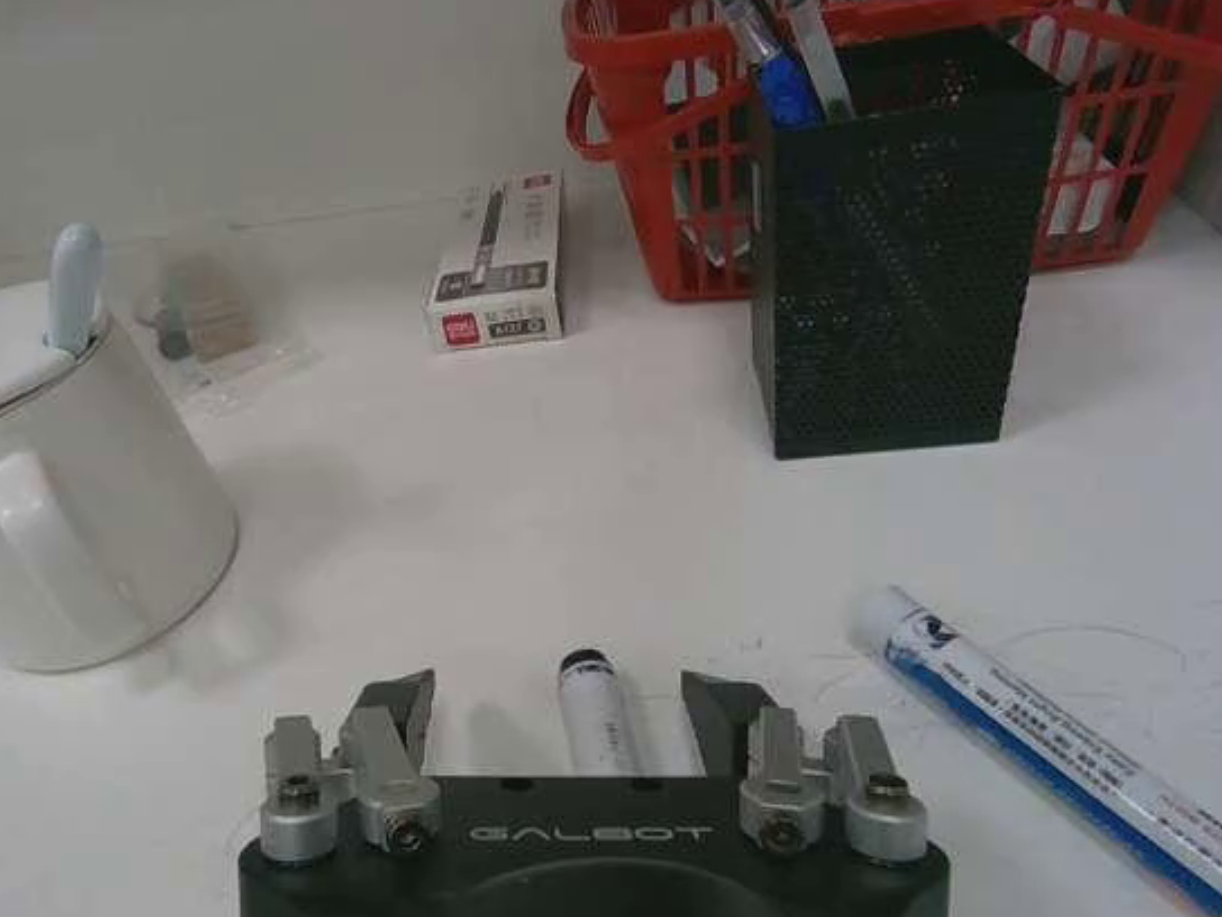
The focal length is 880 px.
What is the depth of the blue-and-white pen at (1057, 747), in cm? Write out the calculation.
Real size ≈ 1.6 cm
Edge pixels: (1036, 775), (1079, 720)
Apparent size = √((1079 - 1036)² + (775 - 720)²) = 70 px
Depth = focal length × real size / apparent size = 880 × 1.6 / 70 = 20.1 cm
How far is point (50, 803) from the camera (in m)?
0.241
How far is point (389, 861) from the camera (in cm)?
12.1
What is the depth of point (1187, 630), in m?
0.219
